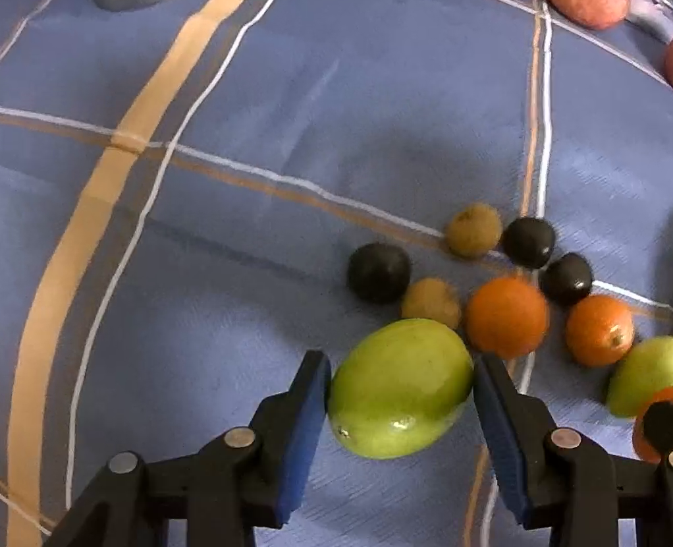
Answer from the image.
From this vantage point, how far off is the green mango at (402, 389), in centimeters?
10.3 cm
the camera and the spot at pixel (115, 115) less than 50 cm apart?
yes
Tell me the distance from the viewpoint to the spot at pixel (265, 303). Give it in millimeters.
176 mm
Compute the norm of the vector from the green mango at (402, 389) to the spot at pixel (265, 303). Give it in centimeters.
9.0 cm
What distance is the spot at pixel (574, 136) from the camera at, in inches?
8.4 in
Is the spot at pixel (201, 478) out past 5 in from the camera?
no
